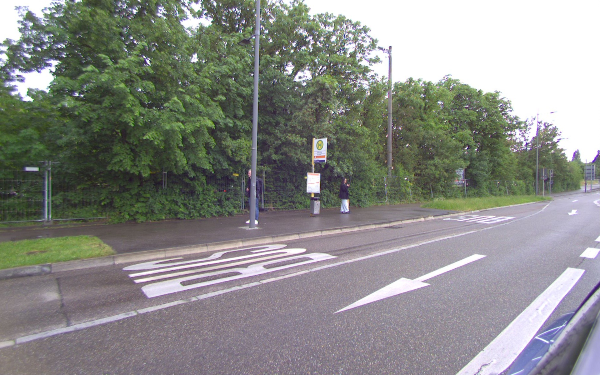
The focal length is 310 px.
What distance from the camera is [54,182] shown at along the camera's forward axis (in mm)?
10948

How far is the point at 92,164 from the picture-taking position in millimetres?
9726

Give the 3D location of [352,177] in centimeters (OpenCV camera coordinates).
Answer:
(353, -41, 1957)

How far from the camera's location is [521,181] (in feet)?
143

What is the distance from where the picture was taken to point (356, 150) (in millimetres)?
18875

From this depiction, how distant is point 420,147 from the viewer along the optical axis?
28239 mm

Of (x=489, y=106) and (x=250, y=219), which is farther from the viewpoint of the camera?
(x=489, y=106)

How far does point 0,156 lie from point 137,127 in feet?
12.5

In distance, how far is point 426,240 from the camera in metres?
8.89

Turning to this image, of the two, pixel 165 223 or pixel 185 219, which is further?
pixel 185 219

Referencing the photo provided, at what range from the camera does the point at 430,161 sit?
2624cm

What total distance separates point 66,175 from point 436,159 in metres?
25.1

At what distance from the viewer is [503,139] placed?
129 feet

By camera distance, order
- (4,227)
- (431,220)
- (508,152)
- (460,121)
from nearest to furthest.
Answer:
1. (4,227)
2. (431,220)
3. (460,121)
4. (508,152)

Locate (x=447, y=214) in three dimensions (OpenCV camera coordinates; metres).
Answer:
(7.93, 1.52, 16.25)

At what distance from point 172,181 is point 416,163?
22.1 m

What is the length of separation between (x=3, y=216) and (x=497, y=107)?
4186cm

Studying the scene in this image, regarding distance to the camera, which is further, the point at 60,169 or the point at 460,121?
the point at 460,121

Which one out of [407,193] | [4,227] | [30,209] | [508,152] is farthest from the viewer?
[508,152]

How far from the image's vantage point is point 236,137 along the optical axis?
14.4 m

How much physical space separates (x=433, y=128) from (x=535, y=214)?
42.0 feet

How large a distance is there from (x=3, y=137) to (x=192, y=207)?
6.09 metres

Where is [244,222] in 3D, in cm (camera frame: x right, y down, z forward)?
(-184, 134, 1111)
